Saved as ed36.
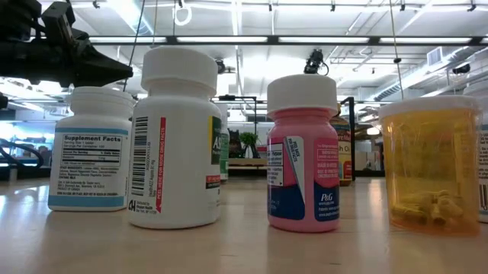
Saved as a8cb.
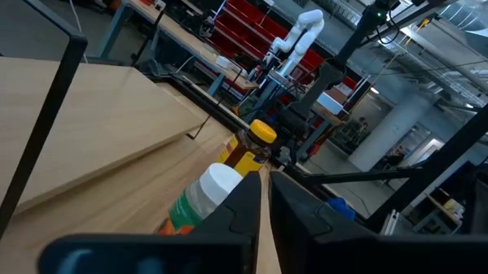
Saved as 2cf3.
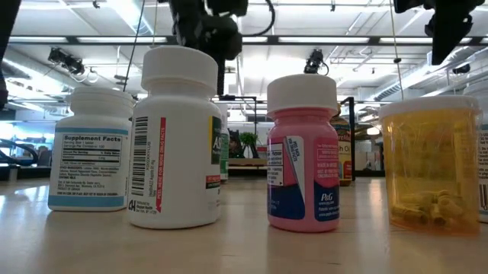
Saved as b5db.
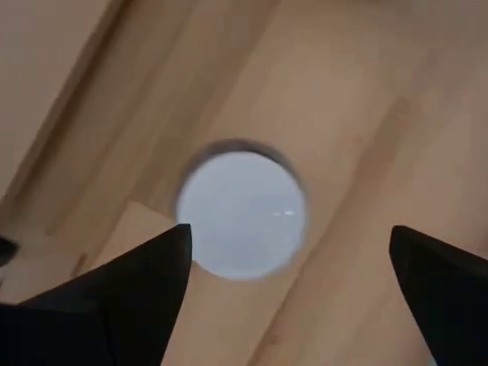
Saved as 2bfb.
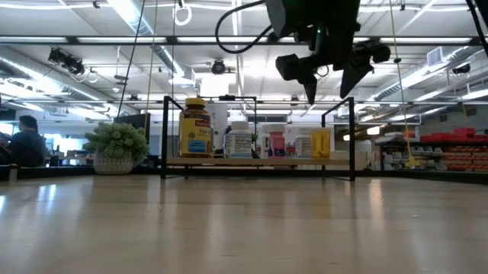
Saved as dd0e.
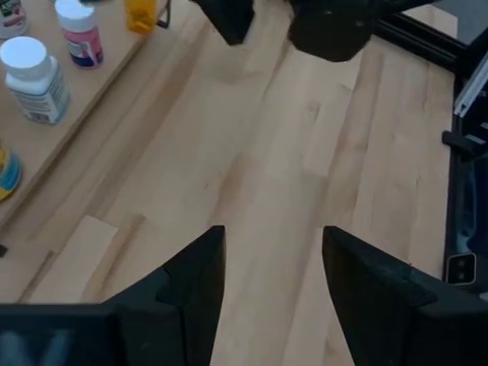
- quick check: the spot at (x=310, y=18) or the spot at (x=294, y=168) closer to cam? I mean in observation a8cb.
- the spot at (x=294, y=168)
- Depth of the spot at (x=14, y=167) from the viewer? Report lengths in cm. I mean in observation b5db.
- ~18.7 cm
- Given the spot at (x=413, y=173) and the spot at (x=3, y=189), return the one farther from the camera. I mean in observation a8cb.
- the spot at (x=413, y=173)
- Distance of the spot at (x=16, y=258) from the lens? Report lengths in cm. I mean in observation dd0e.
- ~34.9 cm
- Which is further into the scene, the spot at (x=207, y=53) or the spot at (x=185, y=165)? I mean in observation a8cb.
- the spot at (x=207, y=53)
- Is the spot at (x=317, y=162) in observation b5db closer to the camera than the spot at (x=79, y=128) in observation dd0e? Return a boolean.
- true
